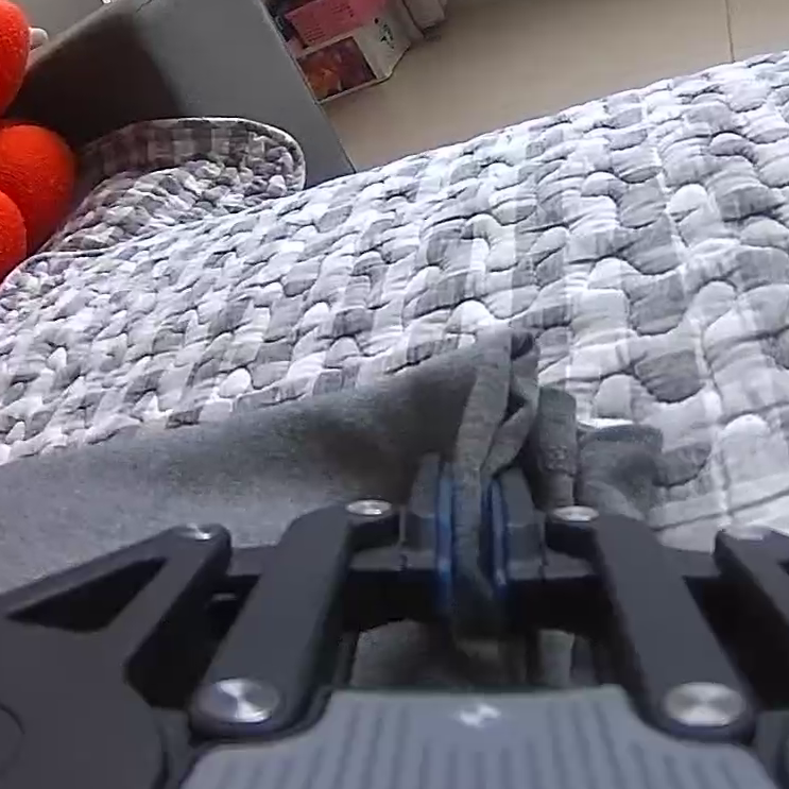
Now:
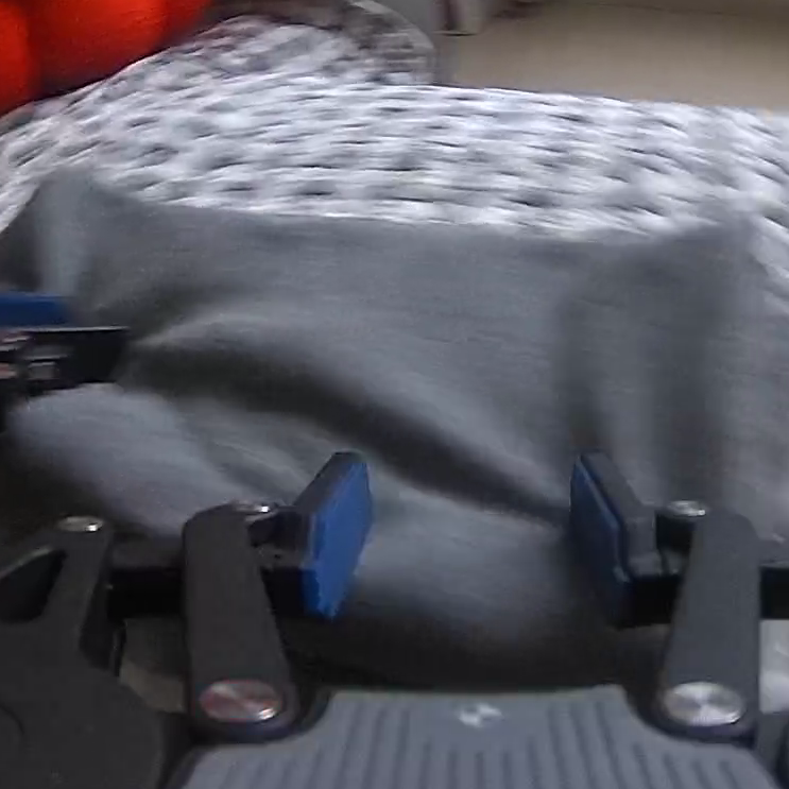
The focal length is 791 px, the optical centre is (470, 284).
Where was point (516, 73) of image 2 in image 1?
[445, 102]
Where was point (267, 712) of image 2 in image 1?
on the gripper
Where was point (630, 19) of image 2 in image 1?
[536, 3]
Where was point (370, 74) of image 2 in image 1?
[237, 196]
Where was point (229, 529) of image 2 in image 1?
on the gripper
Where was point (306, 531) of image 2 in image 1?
on the gripper
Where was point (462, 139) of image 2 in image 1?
[281, 270]
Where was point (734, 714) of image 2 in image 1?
on the gripper
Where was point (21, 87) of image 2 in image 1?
out of view
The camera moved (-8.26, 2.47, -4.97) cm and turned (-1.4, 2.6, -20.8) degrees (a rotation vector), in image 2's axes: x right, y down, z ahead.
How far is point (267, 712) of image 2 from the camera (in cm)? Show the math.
Same point in image 1: it moves with the camera, so can't triangulate
Estimated depth ≈ 5.5 cm
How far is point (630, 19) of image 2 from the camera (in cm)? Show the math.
Same point in image 1: (536, 3)
Lens distortion: too large to triangulate
Estimated depth ≈ 197.6 cm
